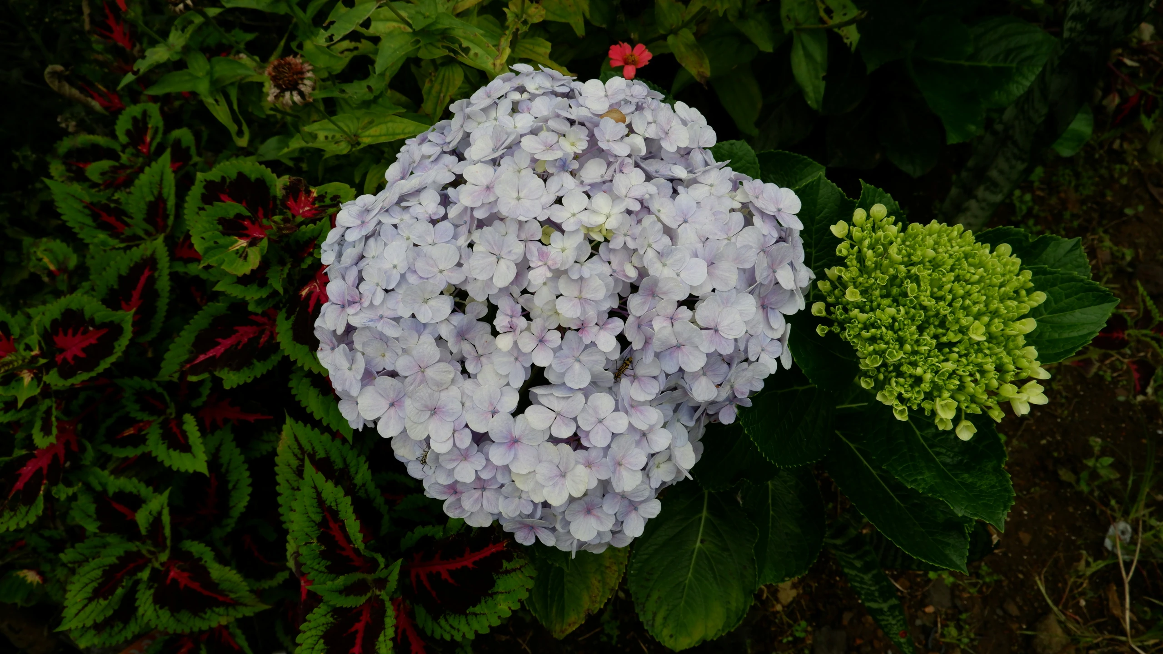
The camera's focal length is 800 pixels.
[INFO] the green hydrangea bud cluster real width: 11.4 centimetres
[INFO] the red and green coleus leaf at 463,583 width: 5.2 centimetres
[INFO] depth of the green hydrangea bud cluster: 33.2 centimetres
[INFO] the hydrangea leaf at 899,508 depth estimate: 39.2 centimetres
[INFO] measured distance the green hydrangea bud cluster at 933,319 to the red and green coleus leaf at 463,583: 25.2 centimetres
